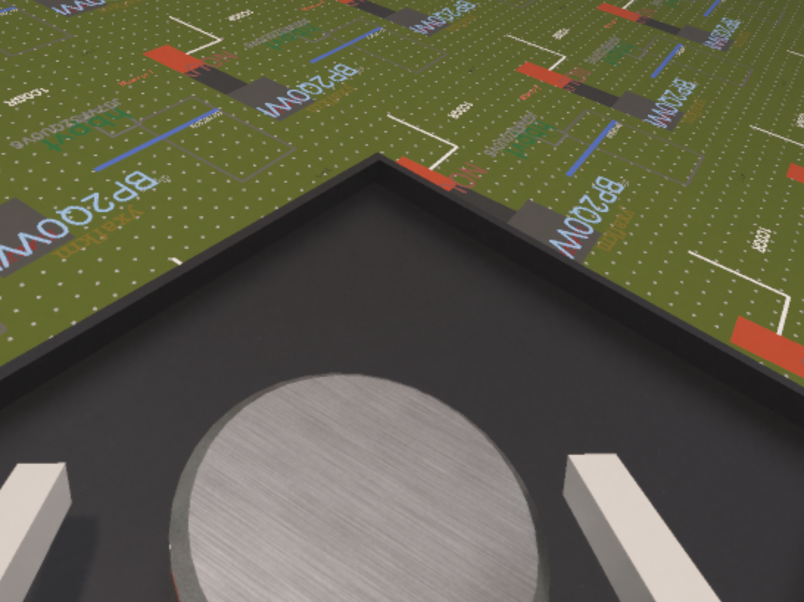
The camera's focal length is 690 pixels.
<question>What is the Euclidean distance from the gripper fingertips to the spot at pixel x=130, y=302 in millimeters? Return JSON.</question>
<answer>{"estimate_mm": 107}</answer>
<question>which direction should the robot hand go, and how much, to face the can at pixel x=354, y=536 straight on
Measure in millimeters. Return JSON. Use signs: + is right and down.</question>
<answer>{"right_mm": 8, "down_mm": 18}</answer>
<question>my fingertips and the tray at pixel x=337, y=308, less than 60 mm apart? Return JSON.</question>
<answer>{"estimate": false}</answer>
<question>Lateral shift needed to align the end effector with the spot at pixel x=102, y=355 in millimeters? Return JSON. Use signs: + is right.</question>
<answer>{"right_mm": -68}</answer>
<question>How far forward of the tool tip is the spot at pixel x=305, y=339, along the tool axis in millimeters? Return JSON.</question>
<answer>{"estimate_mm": 97}</answer>
<question>What left-right shift would put the TCP in line with the spot at pixel x=305, y=339 in millimeters? Return JSON. Use signs: + is right.</question>
<answer>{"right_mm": -3}</answer>
